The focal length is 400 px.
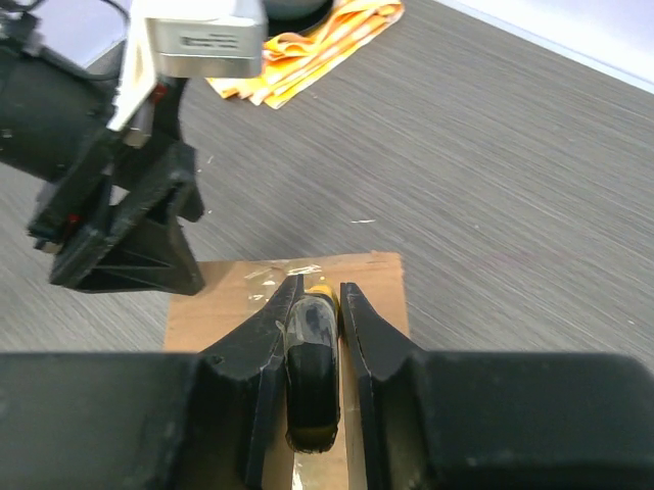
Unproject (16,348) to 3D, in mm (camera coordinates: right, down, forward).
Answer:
(-293, 98, 372)

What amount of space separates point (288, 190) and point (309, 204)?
29 mm

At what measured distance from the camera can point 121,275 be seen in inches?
8.73

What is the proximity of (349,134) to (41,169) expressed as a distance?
1.074 feet

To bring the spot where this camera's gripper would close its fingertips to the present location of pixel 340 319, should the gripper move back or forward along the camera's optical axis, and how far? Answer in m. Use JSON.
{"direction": "back", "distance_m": 0.035}

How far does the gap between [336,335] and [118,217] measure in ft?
0.438

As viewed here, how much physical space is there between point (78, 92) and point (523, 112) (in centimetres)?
44.0

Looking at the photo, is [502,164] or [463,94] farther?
[463,94]

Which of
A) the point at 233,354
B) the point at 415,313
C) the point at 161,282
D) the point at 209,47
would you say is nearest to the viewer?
the point at 233,354

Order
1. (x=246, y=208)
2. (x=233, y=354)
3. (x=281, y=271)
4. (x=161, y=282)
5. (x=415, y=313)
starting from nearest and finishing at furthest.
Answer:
(x=233, y=354), (x=161, y=282), (x=281, y=271), (x=415, y=313), (x=246, y=208)

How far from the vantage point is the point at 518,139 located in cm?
43.6

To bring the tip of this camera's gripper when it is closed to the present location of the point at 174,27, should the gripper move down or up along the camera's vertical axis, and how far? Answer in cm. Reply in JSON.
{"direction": "up", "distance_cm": 9.7}

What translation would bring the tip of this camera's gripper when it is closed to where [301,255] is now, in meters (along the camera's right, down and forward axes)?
(-0.023, -0.007, 0.245)

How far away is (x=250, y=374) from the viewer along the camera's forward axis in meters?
0.065

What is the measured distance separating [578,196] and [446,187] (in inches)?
5.24

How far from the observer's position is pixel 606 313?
353 millimetres

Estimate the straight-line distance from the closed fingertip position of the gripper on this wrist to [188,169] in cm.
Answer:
7.8

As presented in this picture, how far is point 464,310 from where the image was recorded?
362mm

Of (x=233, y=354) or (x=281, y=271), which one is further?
(x=281, y=271)

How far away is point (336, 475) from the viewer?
225 millimetres

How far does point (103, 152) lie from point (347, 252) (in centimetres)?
25.7

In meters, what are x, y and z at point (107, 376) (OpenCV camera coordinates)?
(-0.018, 0.011, 0.033)

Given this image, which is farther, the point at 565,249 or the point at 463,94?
the point at 463,94

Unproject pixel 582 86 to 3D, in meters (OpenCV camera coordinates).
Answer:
(0.296, -0.185, 0.461)

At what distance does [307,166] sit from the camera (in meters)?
0.437

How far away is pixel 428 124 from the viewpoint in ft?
1.483

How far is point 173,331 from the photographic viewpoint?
26.4 cm
